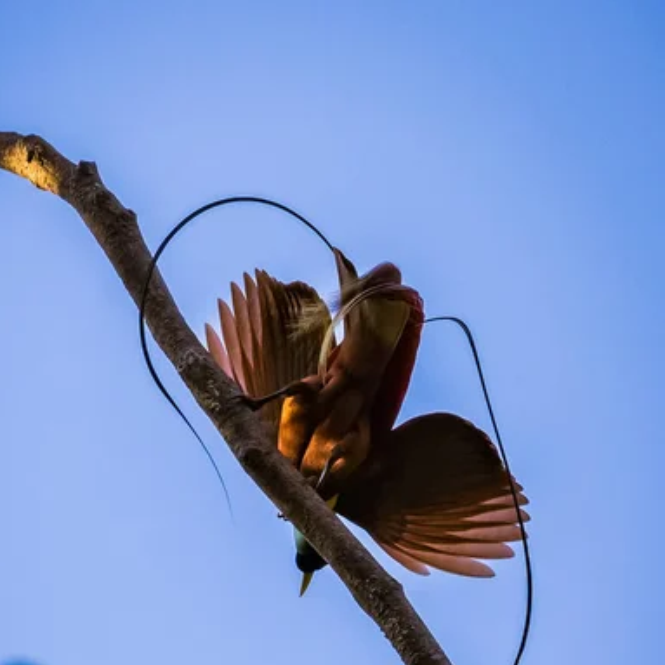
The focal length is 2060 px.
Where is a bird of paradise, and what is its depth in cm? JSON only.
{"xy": [358, 417], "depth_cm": 169.9}
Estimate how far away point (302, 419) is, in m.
1.694
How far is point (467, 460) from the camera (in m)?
1.732
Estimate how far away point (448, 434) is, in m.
1.713
